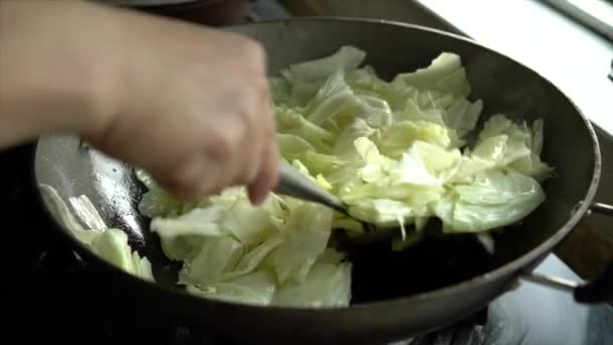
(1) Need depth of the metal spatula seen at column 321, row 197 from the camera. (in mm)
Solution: Approximately 739 millimeters.
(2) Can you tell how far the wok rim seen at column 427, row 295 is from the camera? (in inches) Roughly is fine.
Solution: Approximately 23 inches.
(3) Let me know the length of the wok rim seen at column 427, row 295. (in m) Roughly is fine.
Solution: Approximately 0.28 meters.
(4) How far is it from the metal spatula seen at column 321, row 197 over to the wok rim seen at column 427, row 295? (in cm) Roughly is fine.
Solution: Approximately 16 centimeters.
